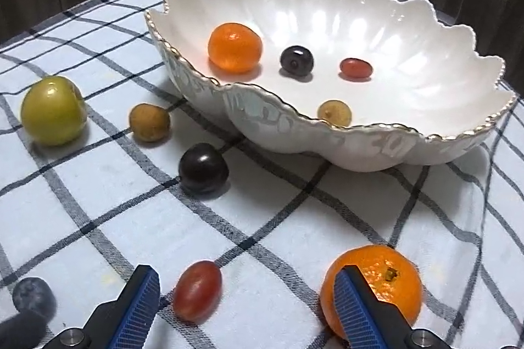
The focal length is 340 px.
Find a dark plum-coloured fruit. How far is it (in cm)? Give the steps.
Pixel: (203, 170)
Edges: (178, 173), (226, 163)
Size in the image = √((226 - 178)² + (173 - 163)²) = 49 px
Physical size ≈ 2.7 cm
Distance from the camera = focal length · physical size / size in the image = 340 · 2.7 / 49 = 18.7 cm
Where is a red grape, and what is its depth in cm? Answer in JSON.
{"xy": [197, 292], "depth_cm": 13.7}
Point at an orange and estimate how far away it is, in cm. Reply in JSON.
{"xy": [234, 47], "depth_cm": 24.2}
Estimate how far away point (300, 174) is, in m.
0.207
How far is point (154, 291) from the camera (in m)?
0.114
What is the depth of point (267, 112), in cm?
14.9
